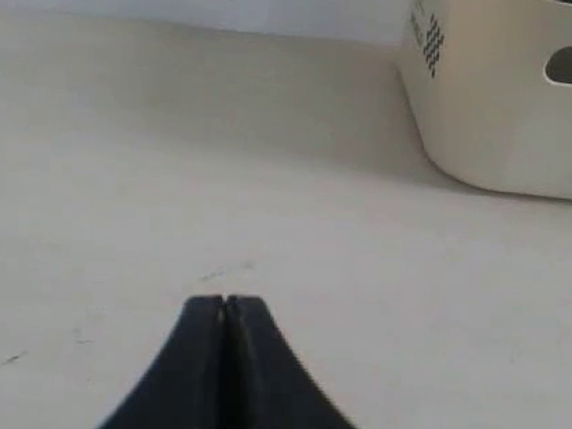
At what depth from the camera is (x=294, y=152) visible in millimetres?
501

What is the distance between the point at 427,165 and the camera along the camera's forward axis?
20.10 inches

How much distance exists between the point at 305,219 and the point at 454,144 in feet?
0.406

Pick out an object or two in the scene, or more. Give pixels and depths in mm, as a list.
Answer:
- cream bin (513, 99): 438 mm

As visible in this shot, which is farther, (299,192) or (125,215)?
(299,192)

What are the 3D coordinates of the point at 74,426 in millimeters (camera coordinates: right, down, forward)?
(-94, 94, 302)

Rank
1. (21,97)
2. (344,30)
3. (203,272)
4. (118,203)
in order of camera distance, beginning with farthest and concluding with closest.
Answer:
(344,30)
(21,97)
(118,203)
(203,272)

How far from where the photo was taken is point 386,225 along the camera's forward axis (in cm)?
44.6

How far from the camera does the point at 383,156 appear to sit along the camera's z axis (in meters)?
0.512

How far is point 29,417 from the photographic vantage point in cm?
30.2

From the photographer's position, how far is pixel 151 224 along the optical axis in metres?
0.416

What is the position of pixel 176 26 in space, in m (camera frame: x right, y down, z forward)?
(-0.109, -0.188, 0.657)

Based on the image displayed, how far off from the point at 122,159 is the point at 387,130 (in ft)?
0.696

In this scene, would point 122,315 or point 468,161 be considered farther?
point 468,161

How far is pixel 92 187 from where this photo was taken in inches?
17.22

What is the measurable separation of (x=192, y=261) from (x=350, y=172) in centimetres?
15.0

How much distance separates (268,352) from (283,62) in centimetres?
54.9

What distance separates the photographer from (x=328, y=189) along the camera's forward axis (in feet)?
1.539
